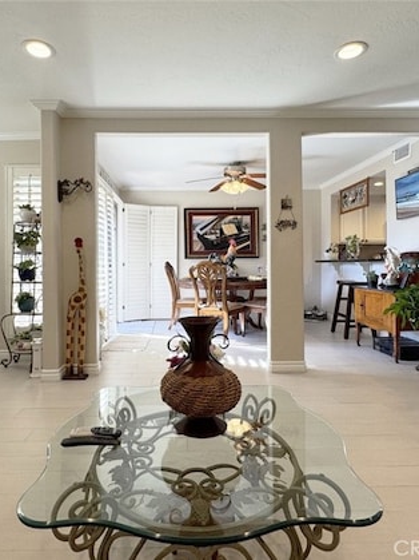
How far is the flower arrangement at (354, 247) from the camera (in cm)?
557.8
